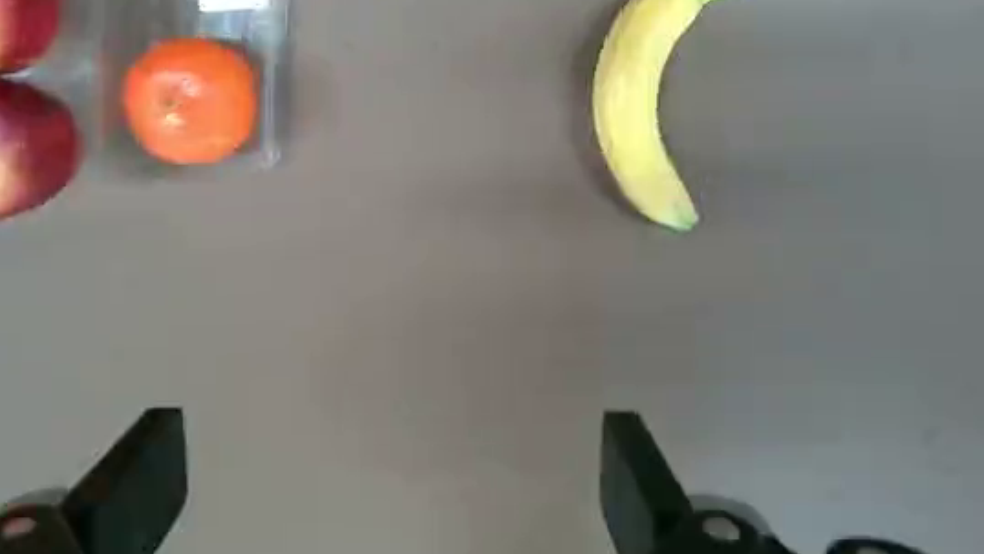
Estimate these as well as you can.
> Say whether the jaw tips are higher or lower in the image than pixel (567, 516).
Higher.
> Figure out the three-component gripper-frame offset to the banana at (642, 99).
Right: 5.3 inches / up: 2.8 inches / forward: 12.1 inches.
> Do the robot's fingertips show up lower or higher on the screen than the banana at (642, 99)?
Lower.
